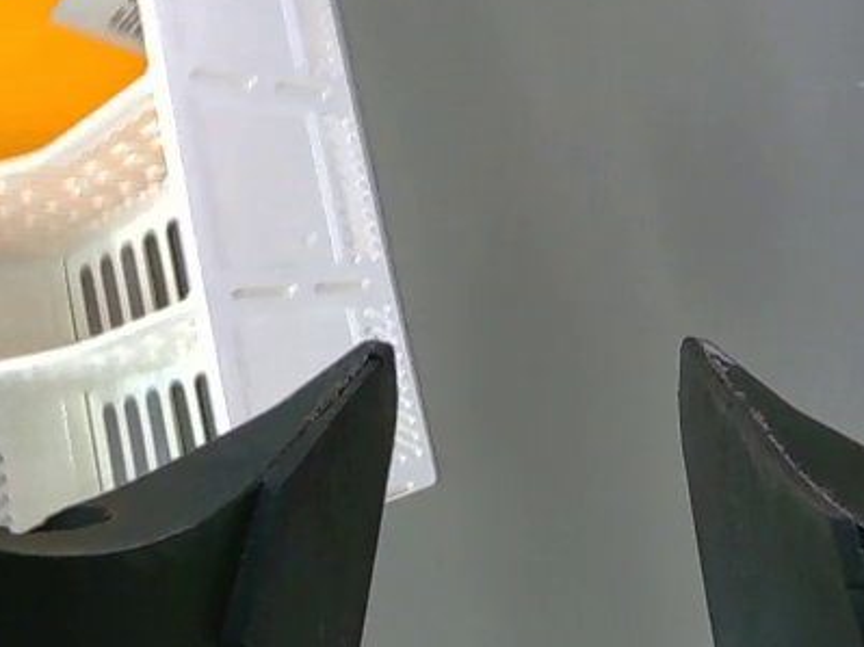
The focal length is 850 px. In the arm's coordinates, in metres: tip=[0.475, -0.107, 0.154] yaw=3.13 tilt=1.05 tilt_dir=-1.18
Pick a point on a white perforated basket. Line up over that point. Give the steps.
White perforated basket: pixel (131, 286)
Going straight down, the gripper lands at: (783, 331)
Error right in the picture ≈ -0.356 m
Error up in the picture ≈ 0.017 m
Picture right, in the arm's axes = (cos(yaw), sin(yaw)) = (cos(3.13), sin(3.13)) = (-1.000, 0.012)
Picture up, in the arm's axes = (-sin(yaw), cos(yaw)) = (-0.012, -1.000)
Move = error right × picture right + error up × picture up = -0.356 × (-1.000, 0.012) + 0.017 × (-0.012, -1.000) = (0.356, -0.021) m
Goal = tip + move = (0.475, -0.107) + (0.356, -0.021) = (0.831, -0.128) m
Distance to move = √(0.356² + (-0.021)²) = 0.357 m
Lined up already (within 0.02 m)? 0.357 ≥ 0.02, so no
